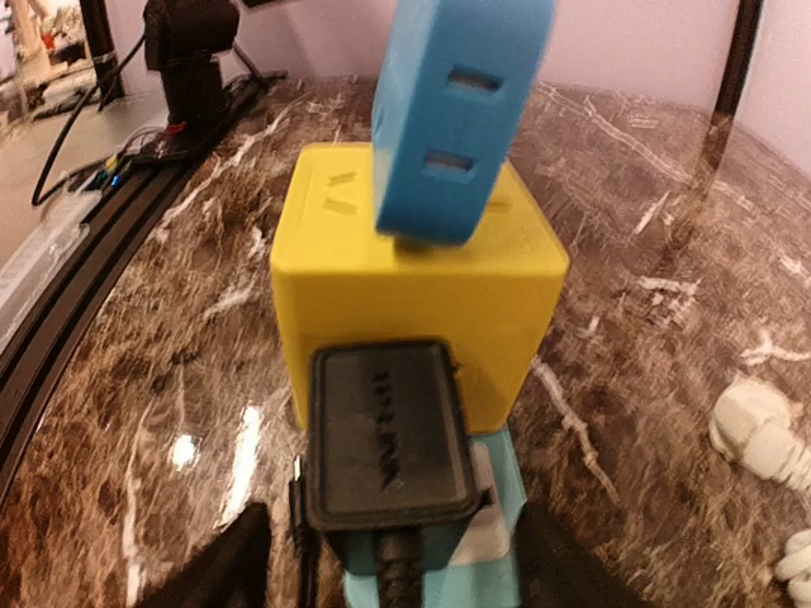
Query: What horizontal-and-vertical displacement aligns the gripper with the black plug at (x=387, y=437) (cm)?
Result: left: 0.1 cm, up: 3.7 cm
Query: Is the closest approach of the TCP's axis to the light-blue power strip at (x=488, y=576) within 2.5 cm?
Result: no
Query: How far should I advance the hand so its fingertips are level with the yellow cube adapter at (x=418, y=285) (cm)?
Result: 0.8 cm
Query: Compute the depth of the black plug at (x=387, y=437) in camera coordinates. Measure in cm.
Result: 7.0 cm
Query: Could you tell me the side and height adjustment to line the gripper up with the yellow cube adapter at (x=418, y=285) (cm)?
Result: right: 0.4 cm, up: 5.7 cm
